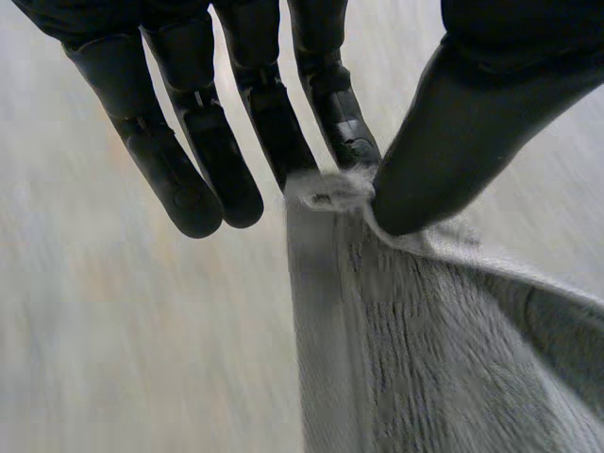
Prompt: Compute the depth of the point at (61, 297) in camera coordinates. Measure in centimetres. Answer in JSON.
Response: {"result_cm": 46.0}

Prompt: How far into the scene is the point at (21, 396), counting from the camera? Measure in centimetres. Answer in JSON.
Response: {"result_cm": 42.3}

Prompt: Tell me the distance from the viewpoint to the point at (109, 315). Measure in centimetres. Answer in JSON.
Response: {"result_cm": 46.7}

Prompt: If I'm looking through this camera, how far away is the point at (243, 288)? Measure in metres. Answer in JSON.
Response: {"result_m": 0.517}

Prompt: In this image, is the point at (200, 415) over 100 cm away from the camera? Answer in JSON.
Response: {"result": false}

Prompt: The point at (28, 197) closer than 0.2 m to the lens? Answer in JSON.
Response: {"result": false}

